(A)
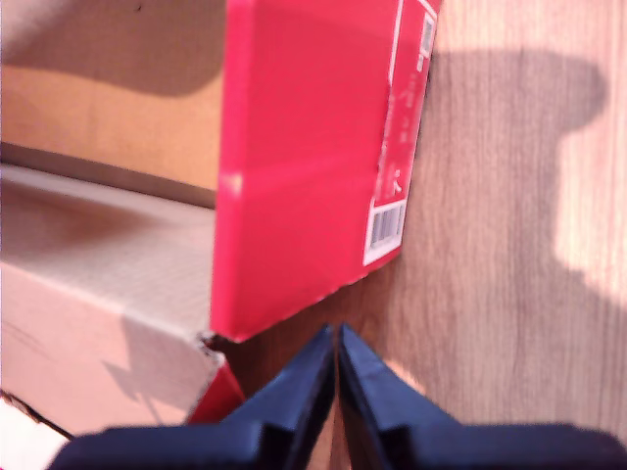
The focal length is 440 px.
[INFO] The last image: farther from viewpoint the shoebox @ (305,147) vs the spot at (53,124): the spot at (53,124)
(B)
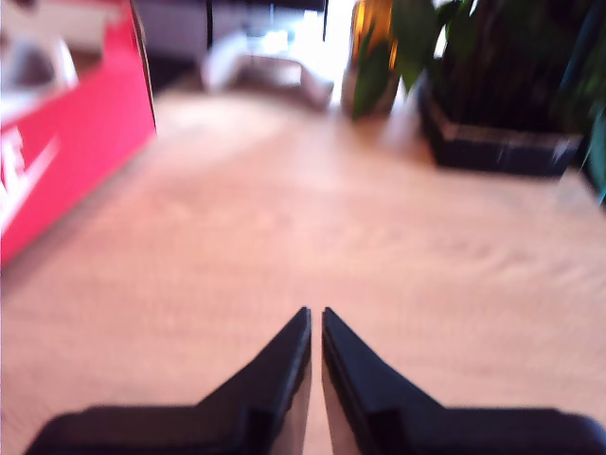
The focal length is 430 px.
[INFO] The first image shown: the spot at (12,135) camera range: 30.9 cm
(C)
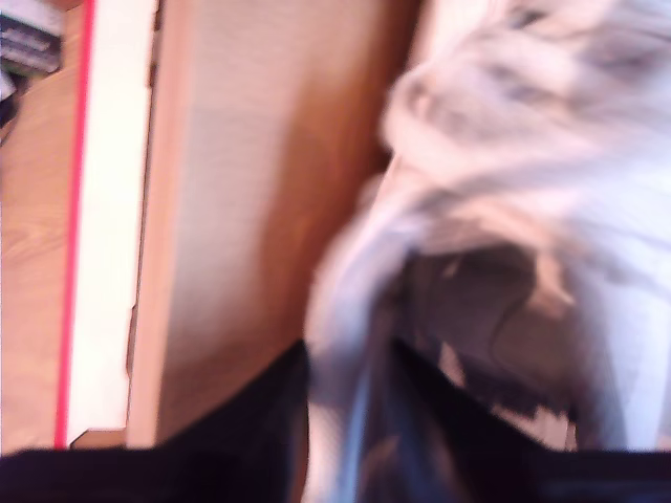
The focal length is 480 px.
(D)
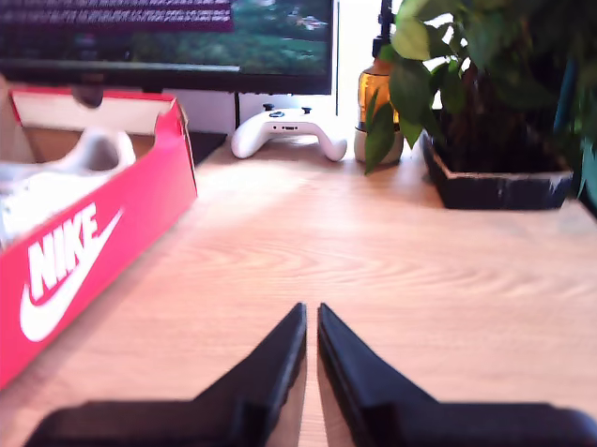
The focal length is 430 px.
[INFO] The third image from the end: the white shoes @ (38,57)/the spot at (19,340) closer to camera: the spot at (19,340)
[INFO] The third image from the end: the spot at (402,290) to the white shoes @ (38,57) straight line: 30.2 cm
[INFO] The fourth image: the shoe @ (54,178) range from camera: 33.4 cm
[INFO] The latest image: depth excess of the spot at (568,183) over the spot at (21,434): 16.8 cm
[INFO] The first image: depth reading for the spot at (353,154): 11.7 cm
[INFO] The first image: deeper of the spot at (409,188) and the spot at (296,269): the spot at (409,188)
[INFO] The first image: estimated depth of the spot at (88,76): 26.3 cm
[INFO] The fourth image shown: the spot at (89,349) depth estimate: 30.3 cm
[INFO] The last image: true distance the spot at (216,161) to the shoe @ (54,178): 25.9 cm
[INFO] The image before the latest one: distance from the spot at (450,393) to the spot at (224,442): 4.6 cm
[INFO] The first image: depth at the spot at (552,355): 16.7 cm
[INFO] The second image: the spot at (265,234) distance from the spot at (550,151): 26.4 cm
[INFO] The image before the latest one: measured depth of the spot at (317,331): 11.6 cm
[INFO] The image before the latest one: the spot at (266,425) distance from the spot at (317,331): 3.3 cm
